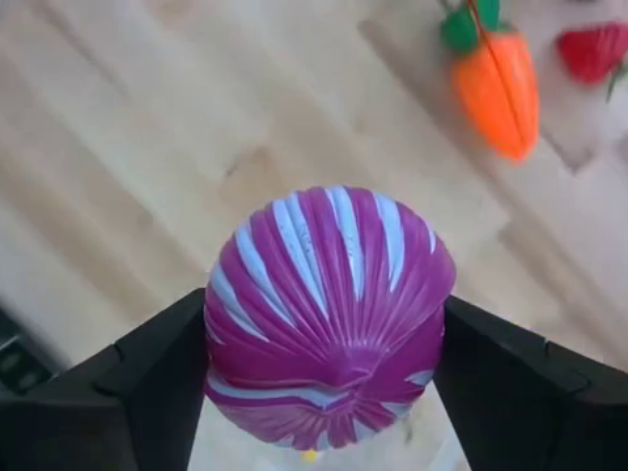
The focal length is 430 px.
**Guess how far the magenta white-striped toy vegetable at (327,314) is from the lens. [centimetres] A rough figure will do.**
About 8 centimetres

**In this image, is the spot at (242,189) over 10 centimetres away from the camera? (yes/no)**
Yes

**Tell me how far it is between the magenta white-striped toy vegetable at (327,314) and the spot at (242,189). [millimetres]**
About 222 millimetres

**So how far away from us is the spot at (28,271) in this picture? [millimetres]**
About 305 millimetres

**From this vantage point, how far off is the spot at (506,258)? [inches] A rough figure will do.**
About 12 inches

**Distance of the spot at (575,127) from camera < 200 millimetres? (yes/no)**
No

